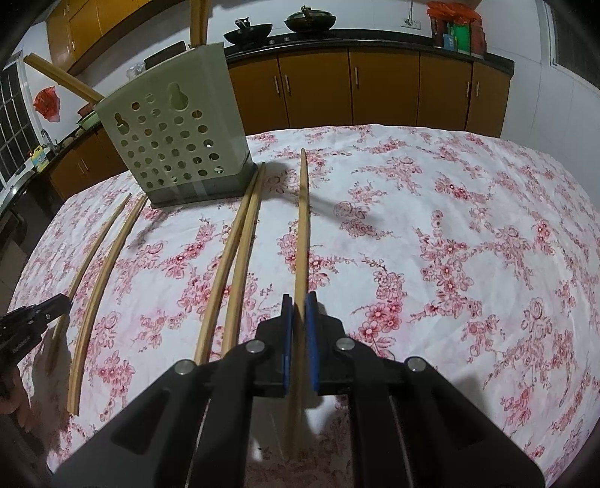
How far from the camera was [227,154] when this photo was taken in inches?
7.21

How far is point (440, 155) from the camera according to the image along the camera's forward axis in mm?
229

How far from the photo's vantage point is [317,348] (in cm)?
7.8

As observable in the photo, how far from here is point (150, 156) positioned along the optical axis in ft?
0.587

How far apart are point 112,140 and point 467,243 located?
334 mm

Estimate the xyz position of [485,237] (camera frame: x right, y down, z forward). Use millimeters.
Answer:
(152, -6, 142)

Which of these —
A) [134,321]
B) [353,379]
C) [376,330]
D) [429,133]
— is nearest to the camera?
[353,379]

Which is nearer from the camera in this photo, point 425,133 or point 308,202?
point 308,202

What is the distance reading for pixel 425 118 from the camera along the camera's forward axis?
111.8 centimetres

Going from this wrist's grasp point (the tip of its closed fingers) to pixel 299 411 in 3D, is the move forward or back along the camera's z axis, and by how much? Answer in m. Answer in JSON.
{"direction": "back", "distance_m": 0.036}

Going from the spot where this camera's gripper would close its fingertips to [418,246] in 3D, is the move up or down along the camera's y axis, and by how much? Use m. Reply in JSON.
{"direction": "up", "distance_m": 0.036}

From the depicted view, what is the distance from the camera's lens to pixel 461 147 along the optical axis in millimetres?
241

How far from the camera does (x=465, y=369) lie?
0.088 metres

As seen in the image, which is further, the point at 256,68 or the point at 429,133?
the point at 256,68

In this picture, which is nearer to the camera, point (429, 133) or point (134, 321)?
point (134, 321)

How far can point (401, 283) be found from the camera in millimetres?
132

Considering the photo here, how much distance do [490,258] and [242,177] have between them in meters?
0.224

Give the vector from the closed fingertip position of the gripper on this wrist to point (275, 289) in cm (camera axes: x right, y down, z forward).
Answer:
(-1.6, -0.8, 1.3)

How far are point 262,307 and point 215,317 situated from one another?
32 mm

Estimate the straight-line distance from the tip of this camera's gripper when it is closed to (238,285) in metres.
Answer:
0.043

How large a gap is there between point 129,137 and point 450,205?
30.4 centimetres

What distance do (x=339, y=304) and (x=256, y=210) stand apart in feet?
0.360

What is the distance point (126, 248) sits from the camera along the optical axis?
193mm

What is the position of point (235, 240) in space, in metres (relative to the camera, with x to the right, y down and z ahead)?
(-0.048, -0.003, 0.174)

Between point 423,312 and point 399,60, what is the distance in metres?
1.373

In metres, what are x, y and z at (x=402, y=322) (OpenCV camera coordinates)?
(0.059, 0.044, 0.116)

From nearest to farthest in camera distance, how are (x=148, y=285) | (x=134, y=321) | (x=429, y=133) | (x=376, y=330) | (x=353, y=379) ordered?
(x=353, y=379) → (x=376, y=330) → (x=134, y=321) → (x=148, y=285) → (x=429, y=133)
